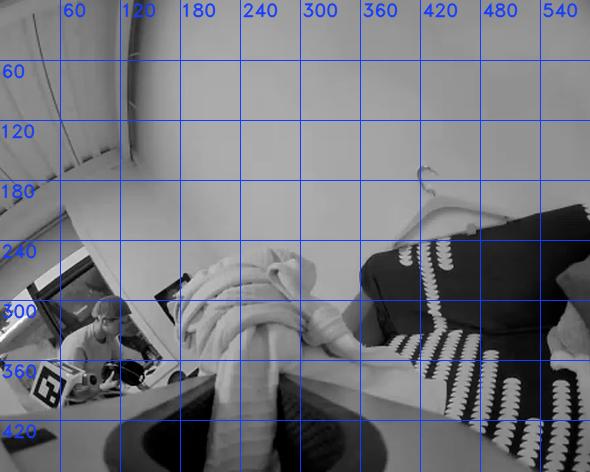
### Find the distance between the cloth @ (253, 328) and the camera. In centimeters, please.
9

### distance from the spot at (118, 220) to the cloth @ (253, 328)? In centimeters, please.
223

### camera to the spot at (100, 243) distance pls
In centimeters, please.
136

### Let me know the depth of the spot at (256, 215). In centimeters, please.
115

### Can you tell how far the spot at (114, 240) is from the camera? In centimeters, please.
145

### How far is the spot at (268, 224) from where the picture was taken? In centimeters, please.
112

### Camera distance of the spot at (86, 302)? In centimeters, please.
128

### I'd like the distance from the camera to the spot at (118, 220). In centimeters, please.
152

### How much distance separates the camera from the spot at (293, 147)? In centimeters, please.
83

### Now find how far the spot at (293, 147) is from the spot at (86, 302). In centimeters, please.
235

